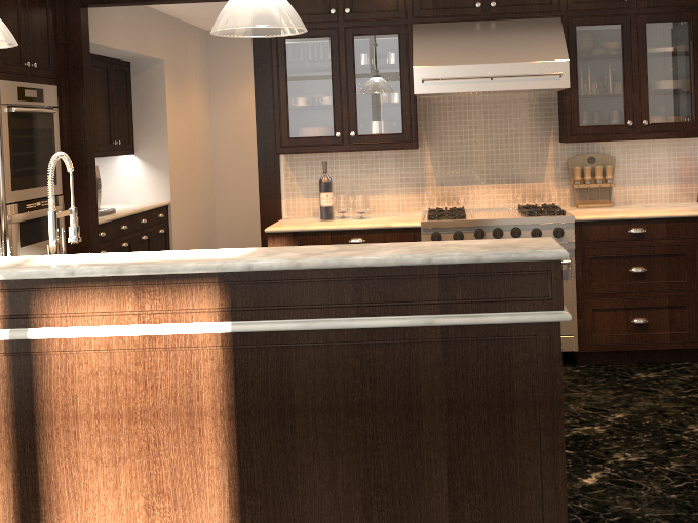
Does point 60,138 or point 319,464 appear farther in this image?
point 60,138

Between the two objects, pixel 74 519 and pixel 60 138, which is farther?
pixel 60 138

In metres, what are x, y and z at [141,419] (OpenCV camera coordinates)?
(-0.63, 0.48, 2.90)

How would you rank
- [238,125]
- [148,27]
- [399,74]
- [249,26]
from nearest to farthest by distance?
[249,26]
[399,74]
[148,27]
[238,125]

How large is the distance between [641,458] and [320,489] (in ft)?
5.76

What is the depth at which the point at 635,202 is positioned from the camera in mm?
5863

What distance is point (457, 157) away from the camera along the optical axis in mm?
5938

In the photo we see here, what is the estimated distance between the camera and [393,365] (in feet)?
9.16

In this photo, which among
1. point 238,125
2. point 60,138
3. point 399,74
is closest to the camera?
point 399,74

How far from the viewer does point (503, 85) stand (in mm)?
5258

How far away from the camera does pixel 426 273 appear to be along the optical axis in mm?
2734

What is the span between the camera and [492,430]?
279 centimetres

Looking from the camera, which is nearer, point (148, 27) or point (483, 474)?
point (483, 474)

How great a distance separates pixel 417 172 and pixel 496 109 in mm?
672

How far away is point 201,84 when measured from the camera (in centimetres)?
927

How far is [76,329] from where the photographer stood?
9.37 ft

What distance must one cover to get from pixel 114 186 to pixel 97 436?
562 centimetres

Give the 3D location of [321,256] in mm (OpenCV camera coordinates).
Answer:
(-81, -16, 2776)

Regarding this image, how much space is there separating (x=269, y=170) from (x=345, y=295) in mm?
3414

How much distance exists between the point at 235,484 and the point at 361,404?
1.51 ft

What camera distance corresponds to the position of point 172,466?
291 centimetres

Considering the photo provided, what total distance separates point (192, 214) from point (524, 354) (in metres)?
6.52

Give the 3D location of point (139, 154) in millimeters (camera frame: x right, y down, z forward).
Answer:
(-1871, -965, 8187)
